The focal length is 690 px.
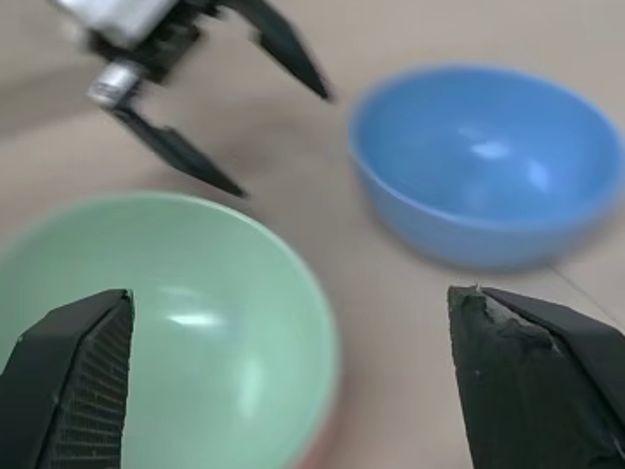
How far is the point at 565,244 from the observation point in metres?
0.335

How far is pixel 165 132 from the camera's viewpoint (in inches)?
13.18

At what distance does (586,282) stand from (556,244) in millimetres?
45

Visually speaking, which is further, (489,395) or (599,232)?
(599,232)

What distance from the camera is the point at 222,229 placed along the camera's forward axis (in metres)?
0.278

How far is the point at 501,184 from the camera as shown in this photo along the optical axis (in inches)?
16.00

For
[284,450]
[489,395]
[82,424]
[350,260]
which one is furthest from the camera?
[350,260]

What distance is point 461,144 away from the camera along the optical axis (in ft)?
1.339

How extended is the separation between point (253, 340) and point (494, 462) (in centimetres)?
21.3

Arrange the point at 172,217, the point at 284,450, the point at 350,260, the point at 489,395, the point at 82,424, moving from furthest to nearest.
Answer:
the point at 350,260, the point at 172,217, the point at 284,450, the point at 489,395, the point at 82,424

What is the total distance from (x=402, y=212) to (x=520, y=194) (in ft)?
0.343

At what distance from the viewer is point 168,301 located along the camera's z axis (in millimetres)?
303

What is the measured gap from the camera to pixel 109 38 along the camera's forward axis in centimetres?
30.1

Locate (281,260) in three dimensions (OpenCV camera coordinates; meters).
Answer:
(-0.013, 0.010, 0.268)

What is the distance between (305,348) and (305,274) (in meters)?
0.028

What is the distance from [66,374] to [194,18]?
0.271 m

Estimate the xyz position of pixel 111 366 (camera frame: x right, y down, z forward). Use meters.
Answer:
(-0.026, 0.017, 0.086)

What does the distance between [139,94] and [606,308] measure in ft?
0.827

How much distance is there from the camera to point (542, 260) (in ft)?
1.131

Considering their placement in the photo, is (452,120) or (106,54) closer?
(106,54)

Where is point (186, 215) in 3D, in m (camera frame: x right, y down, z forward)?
(-0.052, -0.008, 0.275)

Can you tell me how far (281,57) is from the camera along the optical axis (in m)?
0.339
